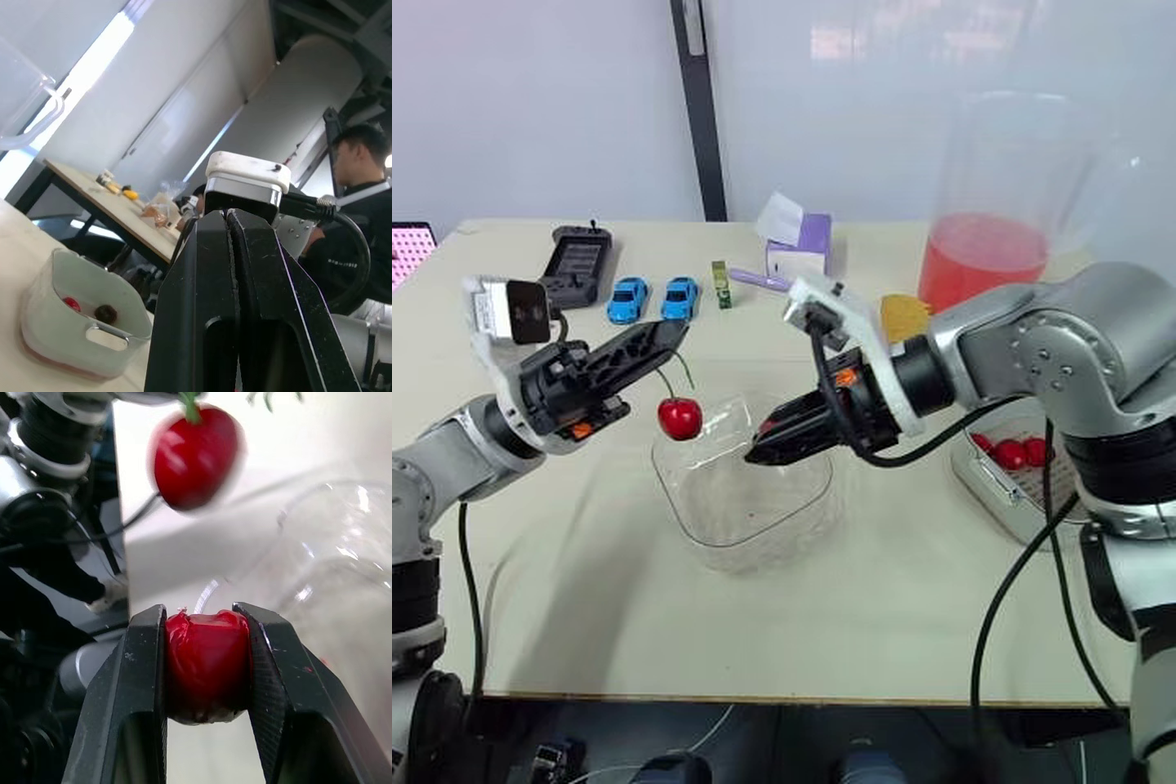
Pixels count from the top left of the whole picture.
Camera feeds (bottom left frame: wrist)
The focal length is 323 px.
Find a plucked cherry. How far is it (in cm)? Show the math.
Position in the image: (206, 661)
Opposite edges: (209, 615), (209, 723)
Apparent span = 723 - 615 = 108 px
Real span ≈ 2.6 cm
Depth = focal length × real span / apparent span = 323 × 2.6 / 108 = 7.8 cm
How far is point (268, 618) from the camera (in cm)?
7.9
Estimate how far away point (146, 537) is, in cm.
37.5
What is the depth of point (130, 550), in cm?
37.9
